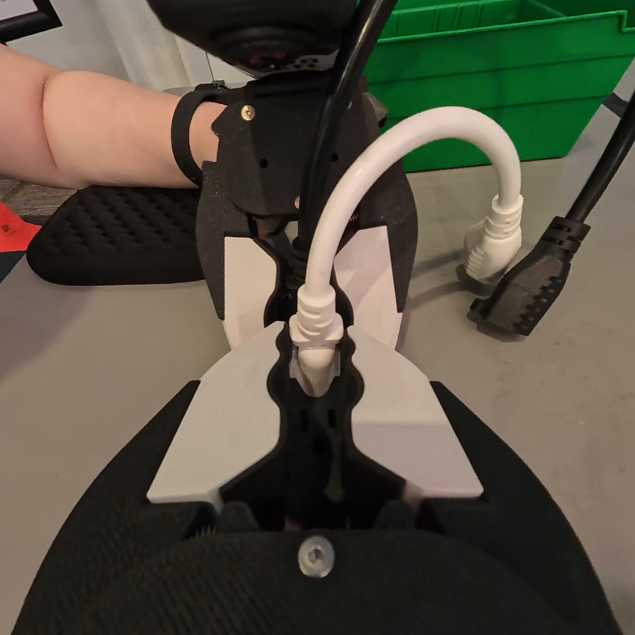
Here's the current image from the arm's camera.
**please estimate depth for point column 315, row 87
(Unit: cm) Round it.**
13

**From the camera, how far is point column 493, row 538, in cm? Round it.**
5

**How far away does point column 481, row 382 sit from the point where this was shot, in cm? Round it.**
17

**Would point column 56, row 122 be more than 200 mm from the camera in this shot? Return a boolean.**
true

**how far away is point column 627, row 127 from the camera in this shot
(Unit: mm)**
133

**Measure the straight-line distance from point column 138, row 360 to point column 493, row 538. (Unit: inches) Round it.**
8

